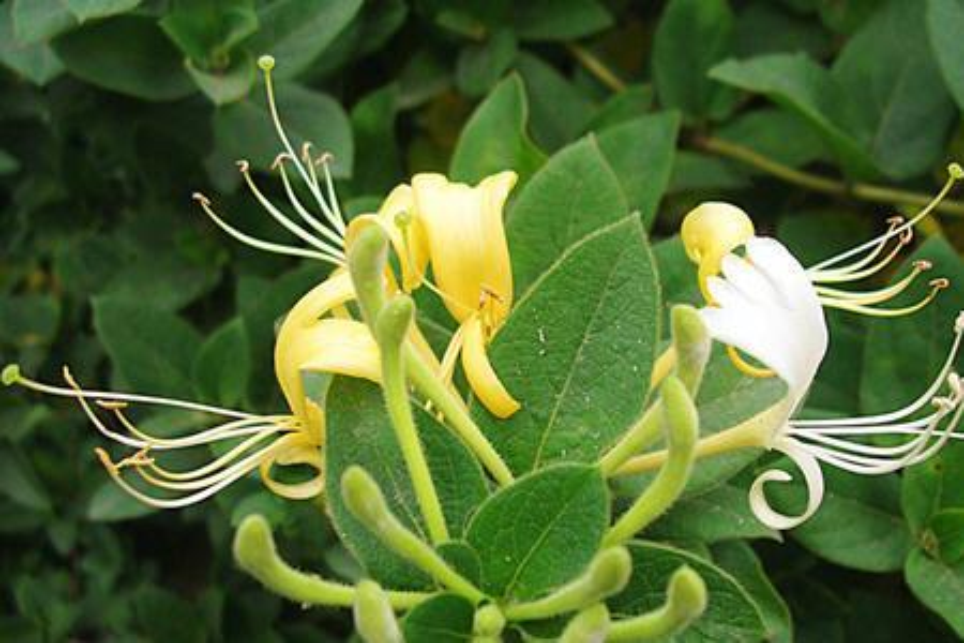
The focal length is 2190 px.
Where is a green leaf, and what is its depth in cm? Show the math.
Position in the image: (579, 350)
Opposite edges: (528, 470), (635, 217)
Apparent size = √((635 - 528)² + (470 - 217)²) = 275 px
Physical size ≈ 3.4 cm
Distance = focal length × physical size / apparent size = 2190 × 3.4 / 275 = 27.1 cm
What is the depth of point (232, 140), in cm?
36.2
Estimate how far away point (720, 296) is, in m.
0.255
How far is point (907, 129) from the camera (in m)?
0.374
